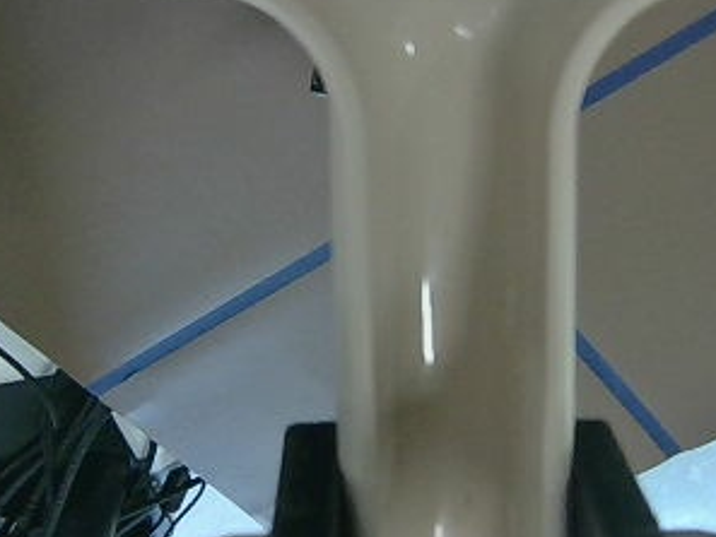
the surface at (x=500, y=360) z-depth: 145 millimeters.
closer to camera (the surface at (x=112, y=367) vs the surface at (x=83, y=73)): The surface at (x=83, y=73).
camera proximity the surface at (x=362, y=275) vs the surface at (x=615, y=528): The surface at (x=615, y=528).
the surface at (x=572, y=119) distance from lens: 140 millimeters.
the surface at (x=321, y=458) depth (from camera): 144 millimeters.
